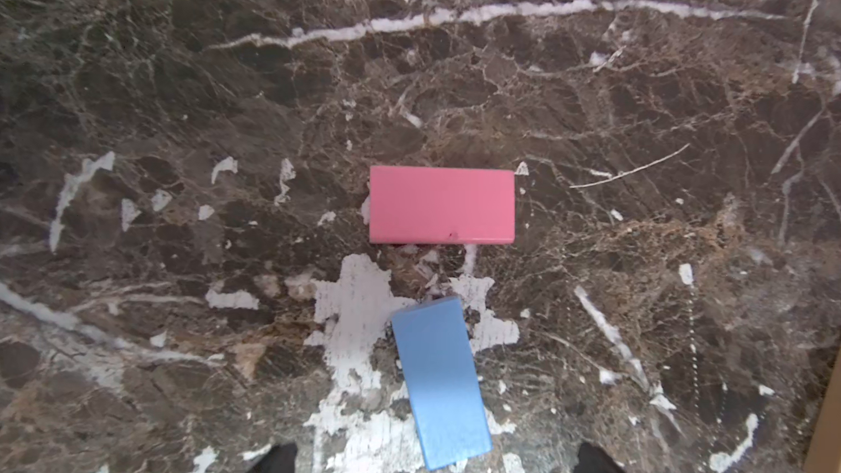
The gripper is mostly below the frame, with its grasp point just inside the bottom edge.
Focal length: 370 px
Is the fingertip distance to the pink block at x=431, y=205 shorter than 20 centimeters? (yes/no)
yes
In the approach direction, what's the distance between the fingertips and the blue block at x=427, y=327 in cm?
The blue block at x=427, y=327 is 5.9 centimeters ahead.
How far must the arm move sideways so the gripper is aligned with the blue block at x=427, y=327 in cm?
That's 0.3 centimeters left.
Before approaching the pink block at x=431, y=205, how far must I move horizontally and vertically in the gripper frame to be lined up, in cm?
Move 0.2 centimeters left and 3.7 centimeters up.
